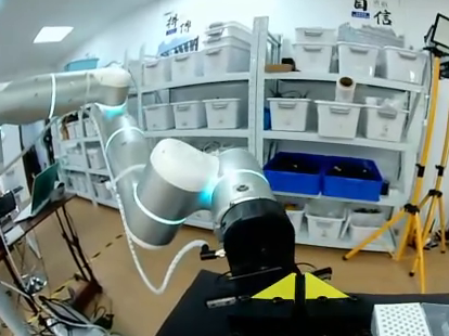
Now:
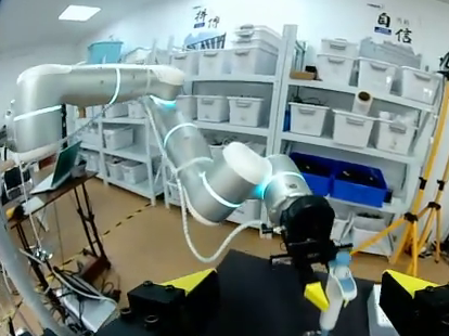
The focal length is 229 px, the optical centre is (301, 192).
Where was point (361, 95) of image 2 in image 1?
[343, 81]
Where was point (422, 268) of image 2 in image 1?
[429, 260]
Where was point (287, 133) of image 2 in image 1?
[269, 132]
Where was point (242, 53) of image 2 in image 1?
[213, 53]
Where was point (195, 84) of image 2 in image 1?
[171, 91]
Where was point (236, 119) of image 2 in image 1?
[215, 123]
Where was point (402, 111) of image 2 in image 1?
[390, 94]
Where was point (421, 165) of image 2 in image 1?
[416, 151]
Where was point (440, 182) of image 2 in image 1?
[439, 167]
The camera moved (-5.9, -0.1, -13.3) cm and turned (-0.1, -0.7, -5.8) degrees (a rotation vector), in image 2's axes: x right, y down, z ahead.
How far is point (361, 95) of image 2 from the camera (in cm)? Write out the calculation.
In image 1: (343, 81)
Lens distortion: too large to triangulate
Depth ~ 133.3 cm
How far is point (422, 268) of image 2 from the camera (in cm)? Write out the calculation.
In image 1: (429, 260)
Lens distortion: too large to triangulate
Depth ~ 188.5 cm
